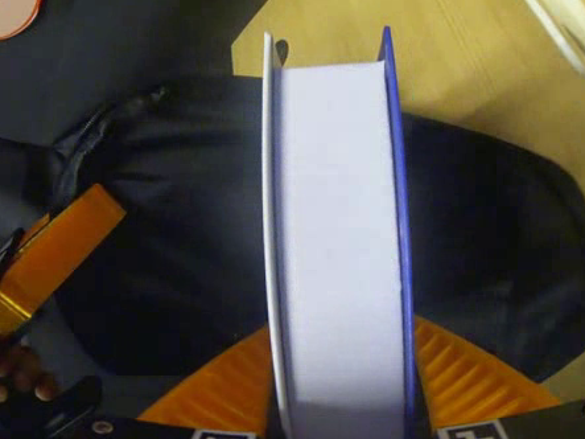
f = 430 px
From the lens, the book at [333, 278] is about 11.7cm away.
The scene depth at the spot at pixel [48, 228] is 19.0cm.
Between the spot at pixel [342, 257] and the spot at pixel [112, 124], the object deeper in the scene is the spot at pixel [112, 124].
The estimated depth of the spot at pixel [362, 81] from the camera is 12.0cm.
In camera coordinates, the spot at pixel [116, 117] has a depth of 18.9cm.
